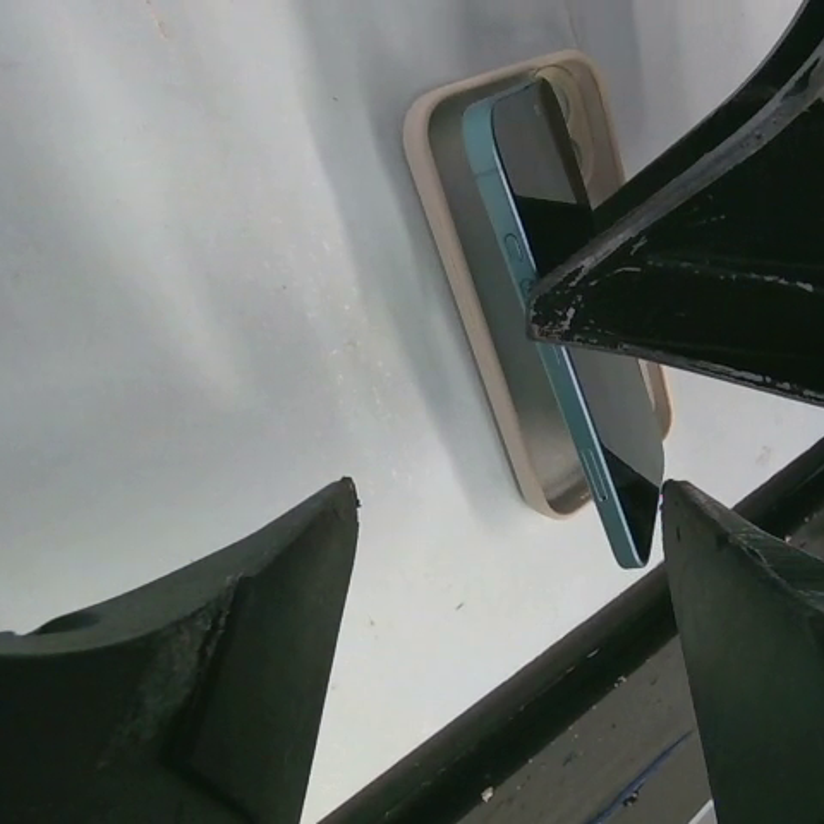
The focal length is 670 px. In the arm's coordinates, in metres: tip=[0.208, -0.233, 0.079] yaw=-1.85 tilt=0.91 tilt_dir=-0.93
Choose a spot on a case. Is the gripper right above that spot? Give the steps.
Case: at (454, 258)
Spot straight below the gripper: (364, 438)
Gap right in the image: about 0.033 m
Gap up in the image: about 0.054 m
Image right, in the arm's axes = (cos(yaw), sin(yaw)) = (cos(-1.85), sin(-1.85)) = (-0.276, -0.961)
Image up, in the arm's axes = (-sin(yaw), cos(yaw)) = (0.961, -0.276)
Move = gap right * image right + gap up * image up = 0.033 * (-0.276, -0.961) + 0.054 * (0.961, -0.276) = (0.043, -0.047) m
Goal = tip + move = (0.208, -0.233) + (0.043, -0.047) = (0.251, -0.280) m
Length of the move = sqrt(0.043^2 + (-0.047)^2) = 0.064 m
Lined up (within 0.02 m)? 0.064 >= 0.02, so no
